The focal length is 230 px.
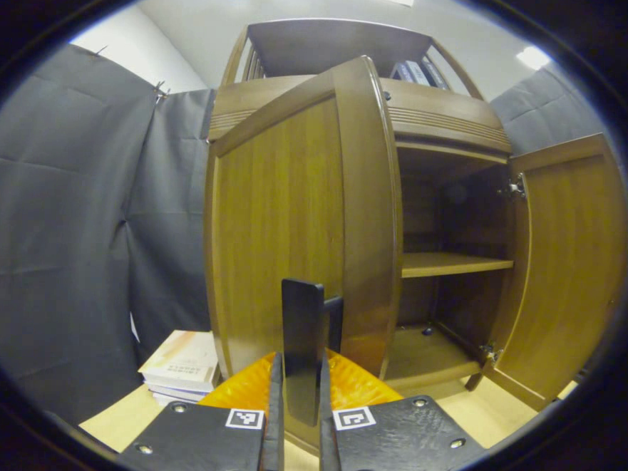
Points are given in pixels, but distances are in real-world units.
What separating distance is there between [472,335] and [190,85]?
2724 mm

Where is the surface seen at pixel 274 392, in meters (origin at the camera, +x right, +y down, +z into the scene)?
(-0.017, 0.084, 0.083)

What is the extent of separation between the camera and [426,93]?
12.57 inches

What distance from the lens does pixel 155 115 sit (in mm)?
834

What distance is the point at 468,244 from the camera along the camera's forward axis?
502 millimetres

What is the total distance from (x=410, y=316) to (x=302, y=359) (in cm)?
68.4

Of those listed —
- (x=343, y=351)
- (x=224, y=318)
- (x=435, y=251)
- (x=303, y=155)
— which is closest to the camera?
(x=343, y=351)

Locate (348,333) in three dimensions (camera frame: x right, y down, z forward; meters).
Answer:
(0.027, 0.080, 0.150)

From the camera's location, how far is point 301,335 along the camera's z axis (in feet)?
0.405

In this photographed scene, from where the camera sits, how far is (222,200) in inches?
12.36

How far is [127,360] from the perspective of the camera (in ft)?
1.814

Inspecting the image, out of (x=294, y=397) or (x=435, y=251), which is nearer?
(x=294, y=397)

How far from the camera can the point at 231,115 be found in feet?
1.050

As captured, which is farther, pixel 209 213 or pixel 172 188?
pixel 172 188

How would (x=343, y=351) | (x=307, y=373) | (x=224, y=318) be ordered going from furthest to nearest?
1. (x=224, y=318)
2. (x=343, y=351)
3. (x=307, y=373)

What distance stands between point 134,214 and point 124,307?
46.0cm

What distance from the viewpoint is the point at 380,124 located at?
0.128 metres

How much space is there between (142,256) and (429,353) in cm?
110.6

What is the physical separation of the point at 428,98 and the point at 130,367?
1353 mm

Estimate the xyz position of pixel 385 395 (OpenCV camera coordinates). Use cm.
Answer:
(3.5, 8.3, 7.6)

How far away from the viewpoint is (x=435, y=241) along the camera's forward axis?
0.665 m

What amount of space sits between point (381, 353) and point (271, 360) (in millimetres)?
74

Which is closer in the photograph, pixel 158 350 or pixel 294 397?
pixel 294 397
